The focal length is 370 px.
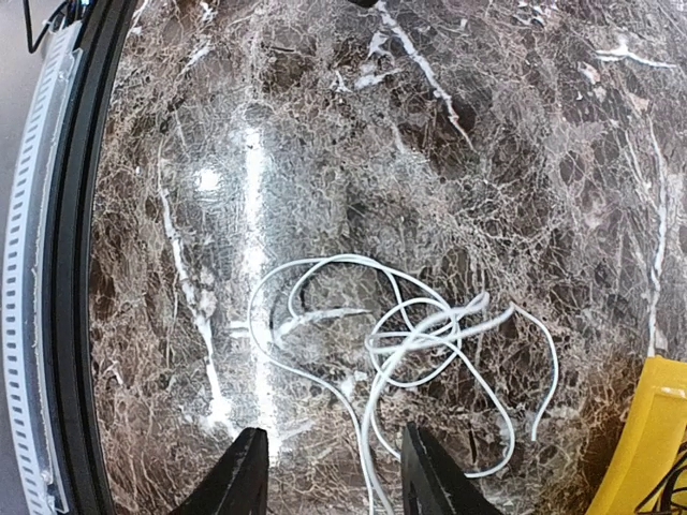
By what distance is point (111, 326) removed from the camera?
0.651 feet

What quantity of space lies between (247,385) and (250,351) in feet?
0.06

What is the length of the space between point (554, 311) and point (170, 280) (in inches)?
7.92

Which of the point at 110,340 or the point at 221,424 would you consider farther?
the point at 110,340

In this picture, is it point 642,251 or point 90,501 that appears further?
point 90,501

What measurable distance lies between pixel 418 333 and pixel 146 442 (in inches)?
6.72

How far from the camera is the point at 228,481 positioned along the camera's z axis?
2.60 inches

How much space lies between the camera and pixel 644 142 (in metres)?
0.15

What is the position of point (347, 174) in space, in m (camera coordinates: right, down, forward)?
(0.007, -0.042, 0.181)

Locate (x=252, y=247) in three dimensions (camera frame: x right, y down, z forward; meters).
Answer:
(-0.041, -0.006, 0.186)

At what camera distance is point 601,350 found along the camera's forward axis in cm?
14.3

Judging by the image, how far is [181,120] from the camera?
0.686 ft

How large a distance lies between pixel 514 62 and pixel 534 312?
0.454 ft

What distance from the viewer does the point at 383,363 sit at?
0.16 m

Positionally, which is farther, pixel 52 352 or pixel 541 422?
pixel 52 352

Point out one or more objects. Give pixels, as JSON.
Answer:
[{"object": "loose thin white cord", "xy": [397, 343]}]

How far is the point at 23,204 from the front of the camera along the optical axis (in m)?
0.23

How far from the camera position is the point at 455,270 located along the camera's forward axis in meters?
0.16
